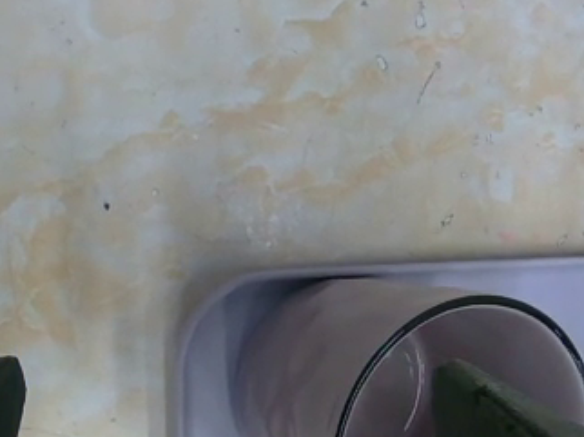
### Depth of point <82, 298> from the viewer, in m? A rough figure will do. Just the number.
0.24

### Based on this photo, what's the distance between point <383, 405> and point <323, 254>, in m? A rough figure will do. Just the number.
0.06

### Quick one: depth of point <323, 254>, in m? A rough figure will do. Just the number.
0.27

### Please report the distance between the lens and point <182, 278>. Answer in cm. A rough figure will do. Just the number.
25

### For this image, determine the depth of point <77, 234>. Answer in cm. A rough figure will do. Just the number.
24

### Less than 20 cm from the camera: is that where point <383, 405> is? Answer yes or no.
no

